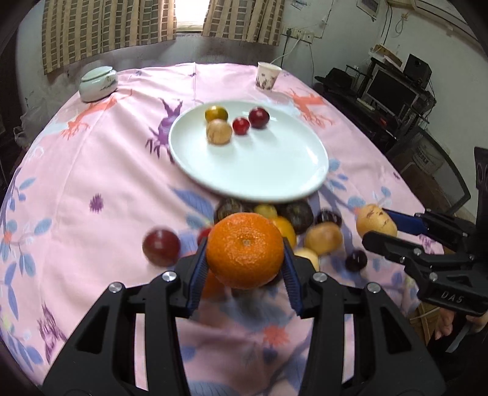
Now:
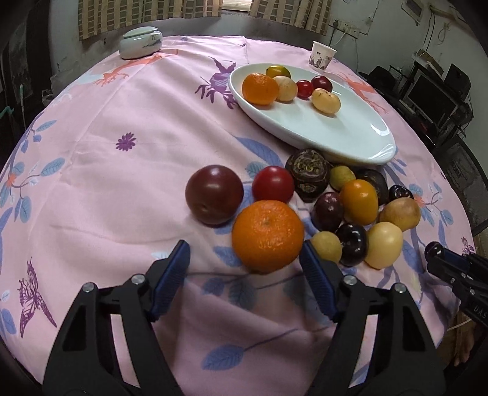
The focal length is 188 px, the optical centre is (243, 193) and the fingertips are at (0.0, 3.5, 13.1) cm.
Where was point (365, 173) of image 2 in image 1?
[289, 206]
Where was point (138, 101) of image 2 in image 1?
[100, 158]
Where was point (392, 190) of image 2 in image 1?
[321, 213]
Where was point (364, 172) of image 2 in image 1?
[288, 205]
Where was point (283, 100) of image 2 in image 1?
[219, 143]
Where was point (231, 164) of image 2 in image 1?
[175, 217]
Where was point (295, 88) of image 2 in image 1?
[230, 130]
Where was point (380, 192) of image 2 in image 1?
[301, 223]
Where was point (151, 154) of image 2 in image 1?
[117, 214]
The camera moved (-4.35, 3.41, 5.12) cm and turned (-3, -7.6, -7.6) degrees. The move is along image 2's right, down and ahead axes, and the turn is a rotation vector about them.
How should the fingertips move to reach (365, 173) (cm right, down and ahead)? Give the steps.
Match in image 1: (289, 206)
Lens distortion: too large to triangulate
Estimated depth ~ 16.4 cm
Right of the camera ~ 12.6 cm
Down from the camera ~ -2.1 cm
From the fingertips = (right, down, depth) - fingertips = (12.6, -2.1, 16.4) - (0.0, 3.5, 13.1) = (12.6, -5.6, 3.3) cm
Is that point where the fingertips would close? no
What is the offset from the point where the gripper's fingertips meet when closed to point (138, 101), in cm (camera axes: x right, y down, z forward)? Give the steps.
Match in image 1: (100, 158)
Lens distortion: too large to triangulate
Estimated depth ~ 21.4 cm
Right of the camera ~ -15.0 cm
Down from the camera ~ -13.2 cm
From the fingertips = (right, down, depth) - fingertips = (-15.0, -13.2, 21.4) - (0.0, 3.5, 13.1) = (-15.0, -16.7, 8.3) cm
Is that point where the fingertips would close? no
